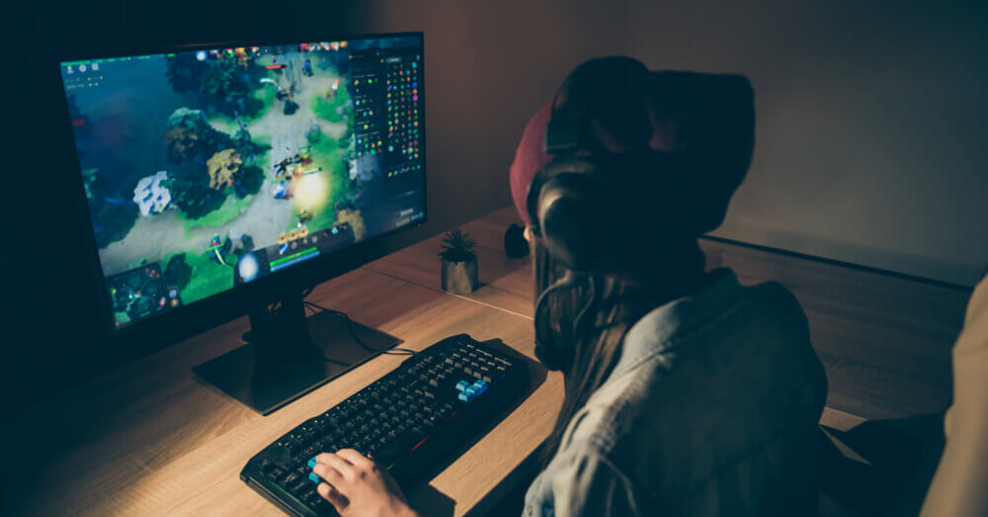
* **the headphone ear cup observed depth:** 57.6 centimetres
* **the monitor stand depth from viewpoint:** 95.9 centimetres
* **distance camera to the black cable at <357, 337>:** 101.2 centimetres
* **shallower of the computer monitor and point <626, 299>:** point <626, 299>
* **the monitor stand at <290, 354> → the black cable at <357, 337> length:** 9.9 centimetres
